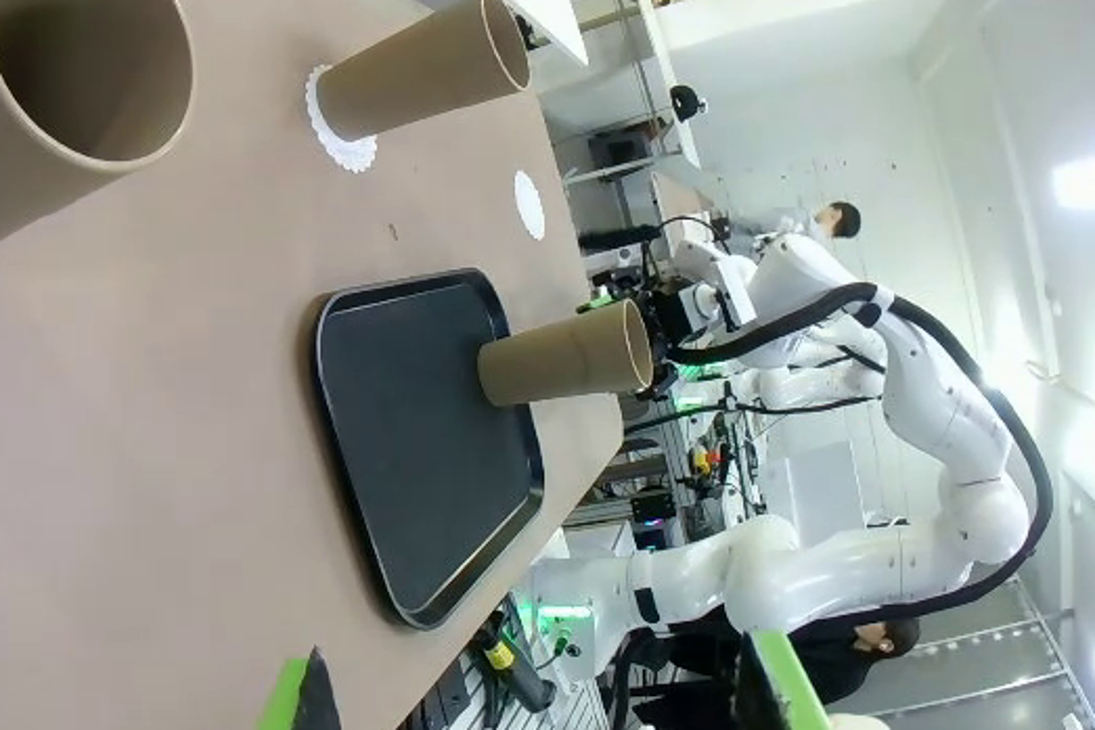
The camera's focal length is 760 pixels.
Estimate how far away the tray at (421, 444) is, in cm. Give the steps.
Physical size ~ 26.1 cm
Opposite edges: (391, 286), (473, 586)
Apparent size = sqrt((473 - 391)**2 + (586 - 286)**2) = 311 px
Distance = focal length * physical size / apparent size = 760 * 26.1 / 311 = 63.8 cm
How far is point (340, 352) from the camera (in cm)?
53.5
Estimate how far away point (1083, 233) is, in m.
3.019
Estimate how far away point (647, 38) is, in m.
3.582
